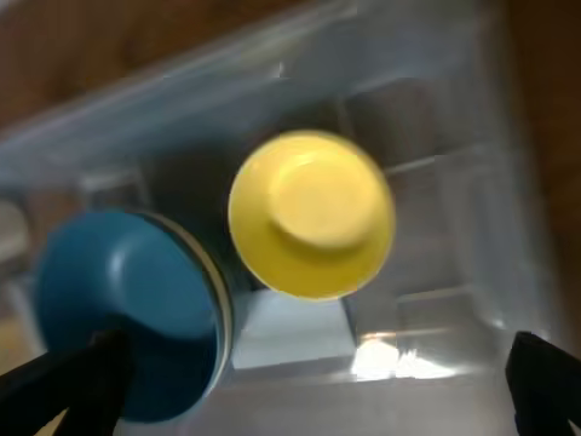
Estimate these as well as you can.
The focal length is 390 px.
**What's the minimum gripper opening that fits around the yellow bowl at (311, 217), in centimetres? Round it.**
13 cm

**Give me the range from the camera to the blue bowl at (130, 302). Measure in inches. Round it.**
14 in

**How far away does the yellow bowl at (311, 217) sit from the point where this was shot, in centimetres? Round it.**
33 cm

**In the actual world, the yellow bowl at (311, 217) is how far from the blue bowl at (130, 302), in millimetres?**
191 mm

